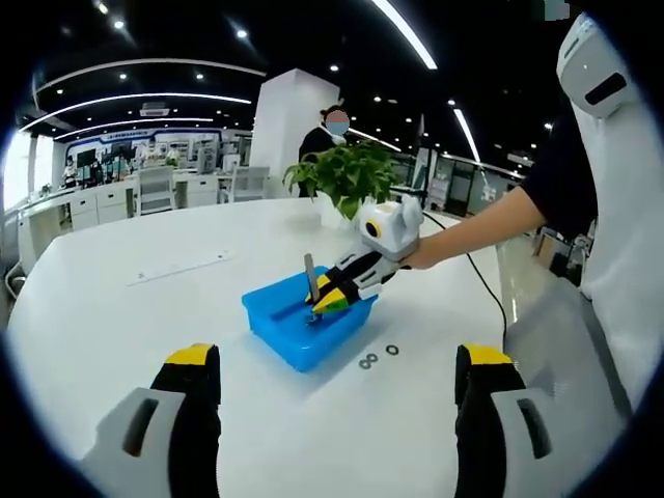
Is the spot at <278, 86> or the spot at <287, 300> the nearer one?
the spot at <287, 300>
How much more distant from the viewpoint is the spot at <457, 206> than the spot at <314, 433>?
4.70 m
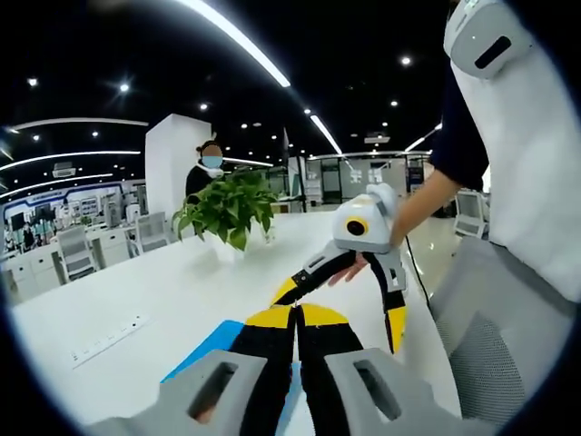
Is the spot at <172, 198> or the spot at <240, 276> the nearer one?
the spot at <240, 276>
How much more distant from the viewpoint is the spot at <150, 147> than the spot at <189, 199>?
2.06 m
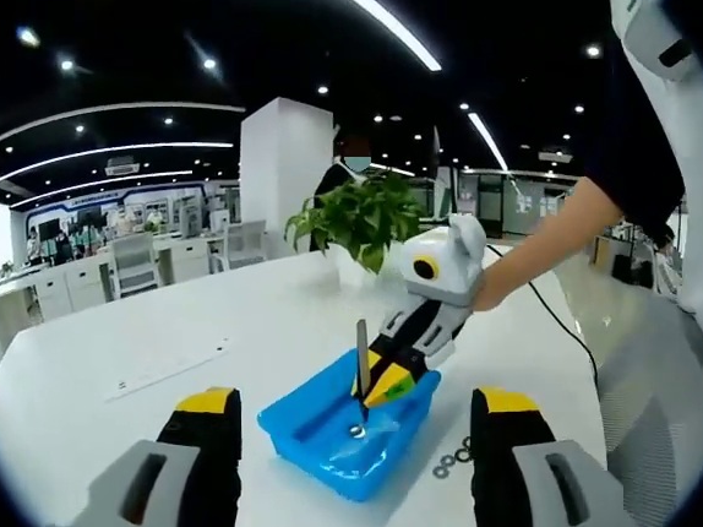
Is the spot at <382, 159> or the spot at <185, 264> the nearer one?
the spot at <185, 264>
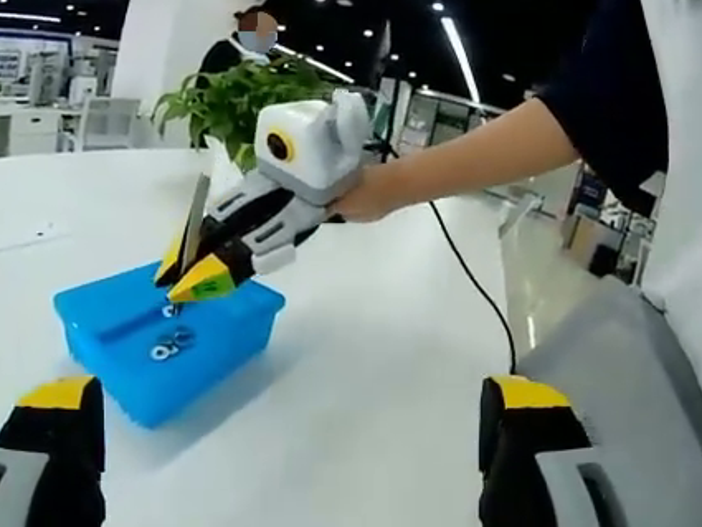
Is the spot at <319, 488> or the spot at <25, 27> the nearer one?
the spot at <319, 488>
